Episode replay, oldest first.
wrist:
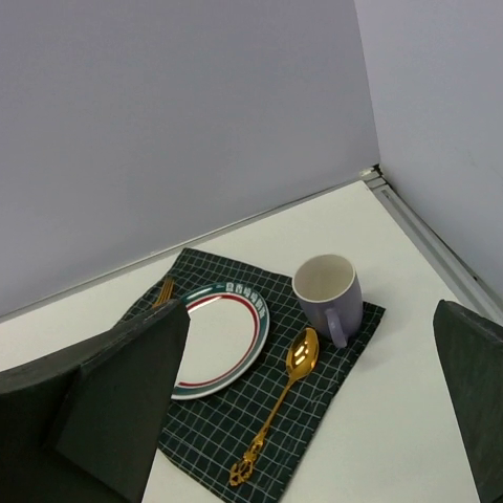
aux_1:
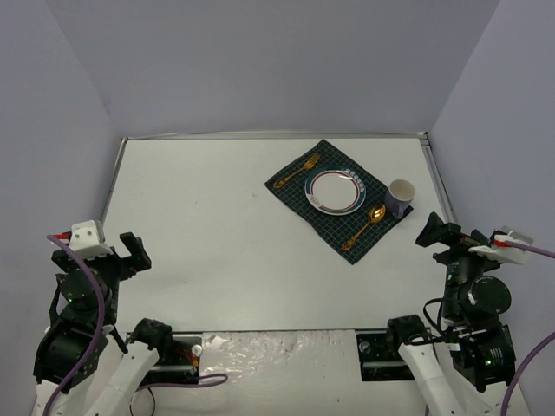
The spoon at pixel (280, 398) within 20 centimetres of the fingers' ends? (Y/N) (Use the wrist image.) N.
